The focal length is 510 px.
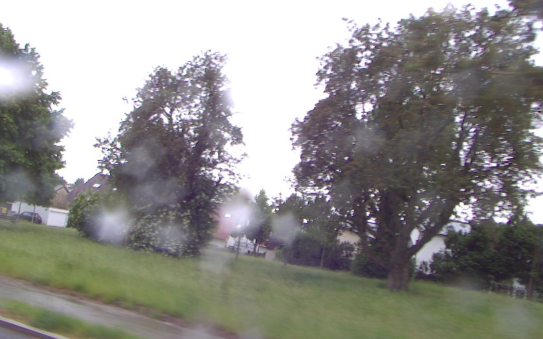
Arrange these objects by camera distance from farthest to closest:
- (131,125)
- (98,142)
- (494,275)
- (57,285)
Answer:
(494,275)
(131,125)
(98,142)
(57,285)

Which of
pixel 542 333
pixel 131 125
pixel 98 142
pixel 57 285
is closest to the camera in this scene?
pixel 57 285

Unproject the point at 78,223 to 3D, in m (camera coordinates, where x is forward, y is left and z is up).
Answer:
(30.22, 11.67, -3.09)

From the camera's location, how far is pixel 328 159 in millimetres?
20519

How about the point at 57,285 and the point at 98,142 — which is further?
the point at 98,142

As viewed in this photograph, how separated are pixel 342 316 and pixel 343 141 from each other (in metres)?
15.3

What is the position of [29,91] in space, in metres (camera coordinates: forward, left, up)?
(24.19, 11.47, 3.55)

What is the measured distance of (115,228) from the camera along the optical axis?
30.2 meters

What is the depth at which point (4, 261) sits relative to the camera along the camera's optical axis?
1121 cm

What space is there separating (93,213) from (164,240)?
739cm

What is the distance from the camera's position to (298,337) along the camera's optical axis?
25.6ft

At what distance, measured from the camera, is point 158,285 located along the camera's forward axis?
10.1 metres

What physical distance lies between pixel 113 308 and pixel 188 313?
1504 mm

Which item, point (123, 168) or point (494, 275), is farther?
point (494, 275)

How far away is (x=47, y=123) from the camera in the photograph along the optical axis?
77.2 feet

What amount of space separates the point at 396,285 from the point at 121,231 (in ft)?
53.5

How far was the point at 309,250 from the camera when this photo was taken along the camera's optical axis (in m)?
46.8

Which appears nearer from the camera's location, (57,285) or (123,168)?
(57,285)

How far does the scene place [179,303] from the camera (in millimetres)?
9184

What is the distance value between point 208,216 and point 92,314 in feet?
59.2

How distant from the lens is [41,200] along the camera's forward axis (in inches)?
985

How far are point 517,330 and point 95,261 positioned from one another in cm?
1222

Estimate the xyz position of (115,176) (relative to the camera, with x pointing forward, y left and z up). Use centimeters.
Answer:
(2500, 772, -29)
